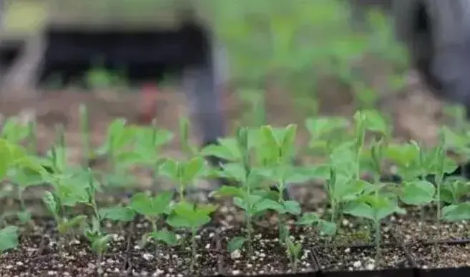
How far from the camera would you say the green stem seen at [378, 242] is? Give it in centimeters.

I'd say 71.4 centimeters.

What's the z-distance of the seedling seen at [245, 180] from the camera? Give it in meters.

It's 0.719 meters away.

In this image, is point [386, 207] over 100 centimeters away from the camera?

no

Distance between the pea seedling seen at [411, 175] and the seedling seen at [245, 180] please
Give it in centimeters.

11.5 centimeters

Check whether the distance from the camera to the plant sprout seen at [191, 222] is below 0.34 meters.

no

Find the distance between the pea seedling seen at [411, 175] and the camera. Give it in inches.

I'd say 29.5 inches.

